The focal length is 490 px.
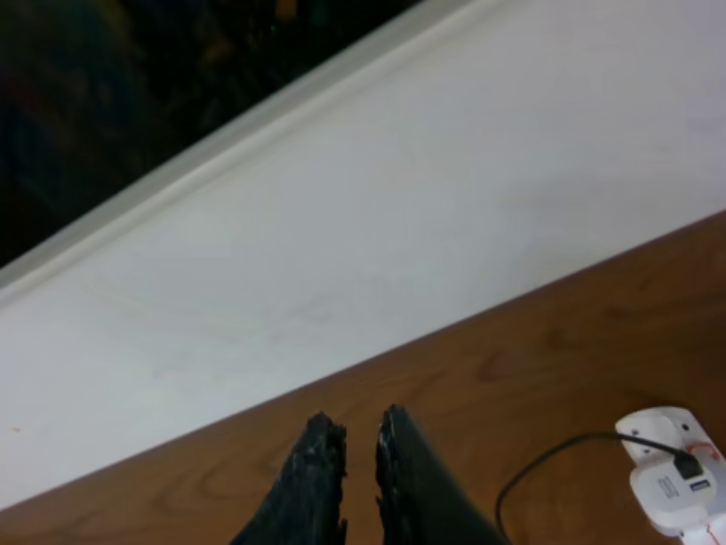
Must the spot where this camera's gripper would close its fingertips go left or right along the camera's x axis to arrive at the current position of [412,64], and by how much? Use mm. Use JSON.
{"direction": "right", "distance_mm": 50}

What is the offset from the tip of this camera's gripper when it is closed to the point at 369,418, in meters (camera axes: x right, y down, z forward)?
(0.013, 0.158, 0.554)

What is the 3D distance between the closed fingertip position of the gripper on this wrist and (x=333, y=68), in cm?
44.5

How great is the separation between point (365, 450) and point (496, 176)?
0.368 m

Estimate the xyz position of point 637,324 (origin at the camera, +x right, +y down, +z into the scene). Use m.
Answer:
(0.311, 0.059, 0.567)

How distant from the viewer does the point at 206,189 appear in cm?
50.7

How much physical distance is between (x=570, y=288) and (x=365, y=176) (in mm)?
313

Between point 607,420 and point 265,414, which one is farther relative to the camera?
point 265,414

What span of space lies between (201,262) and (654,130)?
1.694ft

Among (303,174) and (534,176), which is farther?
(534,176)

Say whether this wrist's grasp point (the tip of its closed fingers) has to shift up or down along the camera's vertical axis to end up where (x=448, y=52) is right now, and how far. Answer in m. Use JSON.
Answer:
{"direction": "up", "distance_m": 0.236}

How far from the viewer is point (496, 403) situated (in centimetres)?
58.3

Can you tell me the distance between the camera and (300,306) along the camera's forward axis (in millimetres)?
631

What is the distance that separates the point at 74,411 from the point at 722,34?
92.3cm

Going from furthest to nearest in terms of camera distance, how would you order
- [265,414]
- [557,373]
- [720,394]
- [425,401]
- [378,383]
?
[265,414] → [378,383] → [425,401] → [557,373] → [720,394]

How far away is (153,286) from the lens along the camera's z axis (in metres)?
0.581

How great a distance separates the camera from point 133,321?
61.5 cm

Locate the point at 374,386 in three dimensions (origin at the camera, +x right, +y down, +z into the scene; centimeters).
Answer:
(1.5, 15.7, 67.9)

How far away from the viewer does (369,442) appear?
625mm

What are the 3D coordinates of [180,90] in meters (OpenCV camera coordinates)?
(-0.749, -0.750, 1.976)

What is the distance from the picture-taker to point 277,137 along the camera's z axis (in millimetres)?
482

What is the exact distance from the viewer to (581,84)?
0.486m

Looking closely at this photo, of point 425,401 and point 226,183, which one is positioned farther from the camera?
point 425,401

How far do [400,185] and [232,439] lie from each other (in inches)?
18.54

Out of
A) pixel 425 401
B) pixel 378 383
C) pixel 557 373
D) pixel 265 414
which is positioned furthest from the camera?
pixel 265 414

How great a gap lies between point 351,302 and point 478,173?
22.5cm

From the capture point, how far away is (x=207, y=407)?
0.750 m
